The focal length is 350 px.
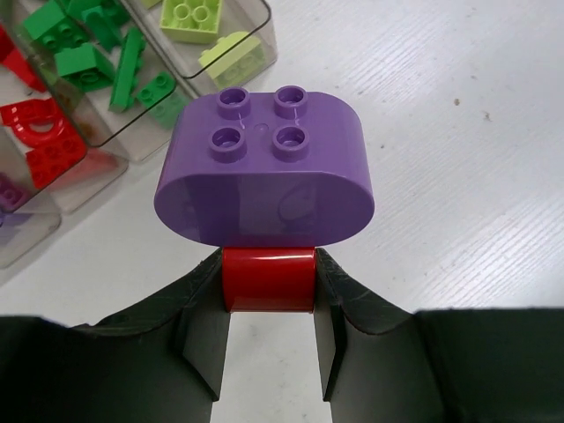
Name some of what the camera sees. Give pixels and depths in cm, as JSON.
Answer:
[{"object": "red brick", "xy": [269, 278], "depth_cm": 11.6}, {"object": "rounded purple brick", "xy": [265, 168], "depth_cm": 8.5}, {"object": "white table", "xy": [441, 176], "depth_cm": 27.9}]

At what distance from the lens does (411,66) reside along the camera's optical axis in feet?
0.930

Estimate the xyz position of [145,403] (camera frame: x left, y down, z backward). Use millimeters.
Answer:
(25, 34, -62)

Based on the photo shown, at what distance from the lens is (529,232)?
0.273 m

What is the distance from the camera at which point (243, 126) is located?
0.094m

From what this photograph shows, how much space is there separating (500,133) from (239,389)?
300mm

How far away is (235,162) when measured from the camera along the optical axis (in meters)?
0.086

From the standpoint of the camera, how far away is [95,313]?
296 mm

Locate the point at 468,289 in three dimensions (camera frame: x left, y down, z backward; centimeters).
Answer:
(-14.8, 5.9, -27.5)

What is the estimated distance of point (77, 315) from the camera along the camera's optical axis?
29.7 centimetres

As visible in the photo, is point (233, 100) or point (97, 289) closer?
point (233, 100)

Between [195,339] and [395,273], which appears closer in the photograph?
[195,339]

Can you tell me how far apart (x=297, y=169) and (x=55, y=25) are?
0.297 m

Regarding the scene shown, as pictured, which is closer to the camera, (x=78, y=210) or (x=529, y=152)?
(x=529, y=152)

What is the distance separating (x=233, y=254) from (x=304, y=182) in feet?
0.140

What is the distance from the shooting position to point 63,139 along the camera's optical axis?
285mm

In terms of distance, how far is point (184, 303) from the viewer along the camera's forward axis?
0.086 m

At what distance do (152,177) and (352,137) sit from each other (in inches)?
9.45
